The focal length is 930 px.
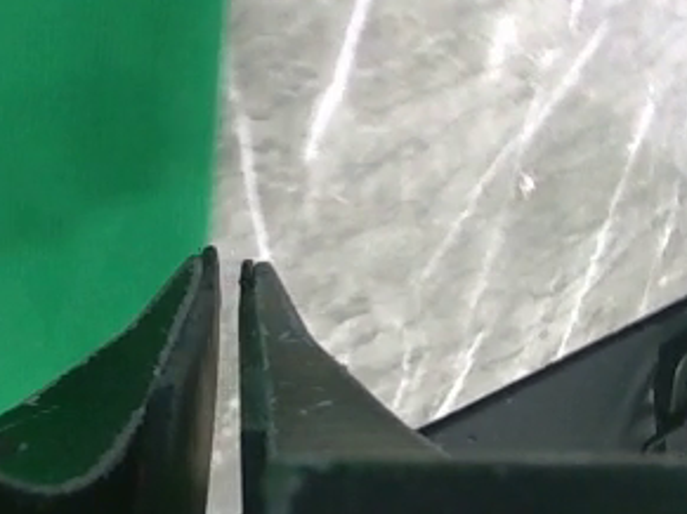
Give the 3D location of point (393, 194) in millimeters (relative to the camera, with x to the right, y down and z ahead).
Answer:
(13, -18, 257)

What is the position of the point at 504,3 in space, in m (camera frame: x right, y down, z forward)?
(0.044, -0.070, 0.252)

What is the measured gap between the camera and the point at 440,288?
0.28 m

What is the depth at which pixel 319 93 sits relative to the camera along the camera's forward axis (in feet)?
0.75

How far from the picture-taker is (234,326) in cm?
11.2

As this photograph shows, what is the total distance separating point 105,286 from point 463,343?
13.1cm

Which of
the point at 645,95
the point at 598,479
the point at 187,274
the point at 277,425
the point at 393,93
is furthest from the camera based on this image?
the point at 645,95

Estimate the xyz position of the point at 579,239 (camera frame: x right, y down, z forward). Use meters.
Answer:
(0.077, -0.006, 0.312)

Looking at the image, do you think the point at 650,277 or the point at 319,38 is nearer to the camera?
the point at 319,38

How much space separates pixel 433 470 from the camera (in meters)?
0.03

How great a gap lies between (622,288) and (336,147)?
0.480ft

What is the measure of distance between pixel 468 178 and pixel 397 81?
0.04 metres

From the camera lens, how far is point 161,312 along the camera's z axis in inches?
4.56

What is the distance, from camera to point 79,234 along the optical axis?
19.9cm

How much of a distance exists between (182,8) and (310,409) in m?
0.13

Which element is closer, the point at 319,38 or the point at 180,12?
the point at 180,12

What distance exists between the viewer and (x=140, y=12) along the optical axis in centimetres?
18.9

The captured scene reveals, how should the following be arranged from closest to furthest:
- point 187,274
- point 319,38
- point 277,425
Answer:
point 277,425, point 187,274, point 319,38

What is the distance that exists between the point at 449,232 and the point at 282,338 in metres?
0.17

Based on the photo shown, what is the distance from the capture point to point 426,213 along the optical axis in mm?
267

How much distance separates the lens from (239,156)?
0.22 meters

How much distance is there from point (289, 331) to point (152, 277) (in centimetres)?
11.1
